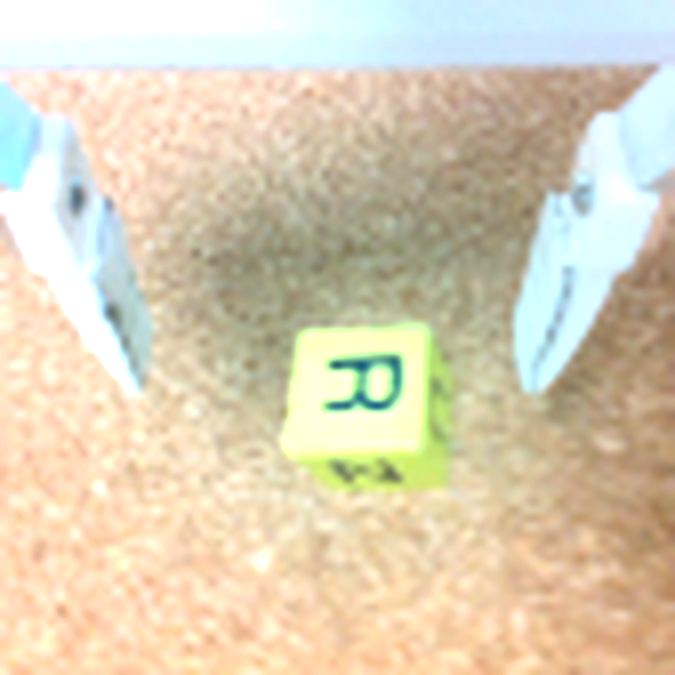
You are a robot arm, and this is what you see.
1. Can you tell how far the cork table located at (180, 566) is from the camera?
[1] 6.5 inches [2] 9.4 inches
[2] 9.4 inches
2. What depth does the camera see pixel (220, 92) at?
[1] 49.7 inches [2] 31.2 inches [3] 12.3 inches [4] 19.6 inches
[3] 12.3 inches
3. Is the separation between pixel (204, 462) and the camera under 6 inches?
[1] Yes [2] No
[2] No
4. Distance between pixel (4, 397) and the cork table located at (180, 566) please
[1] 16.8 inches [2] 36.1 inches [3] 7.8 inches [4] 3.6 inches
[4] 3.6 inches
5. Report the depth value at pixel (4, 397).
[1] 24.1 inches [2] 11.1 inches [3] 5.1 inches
[2] 11.1 inches
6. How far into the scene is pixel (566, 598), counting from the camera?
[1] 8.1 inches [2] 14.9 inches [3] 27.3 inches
[1] 8.1 inches
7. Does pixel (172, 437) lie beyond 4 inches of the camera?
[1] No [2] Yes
[2] Yes
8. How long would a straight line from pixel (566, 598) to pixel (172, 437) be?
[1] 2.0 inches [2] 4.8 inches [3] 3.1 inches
[2] 4.8 inches
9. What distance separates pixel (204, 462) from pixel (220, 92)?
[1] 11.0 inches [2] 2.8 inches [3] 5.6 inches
[3] 5.6 inches
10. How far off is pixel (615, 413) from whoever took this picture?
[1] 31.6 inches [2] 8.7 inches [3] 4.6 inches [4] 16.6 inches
[2] 8.7 inches
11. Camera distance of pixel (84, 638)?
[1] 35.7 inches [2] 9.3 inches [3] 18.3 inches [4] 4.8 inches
[2] 9.3 inches
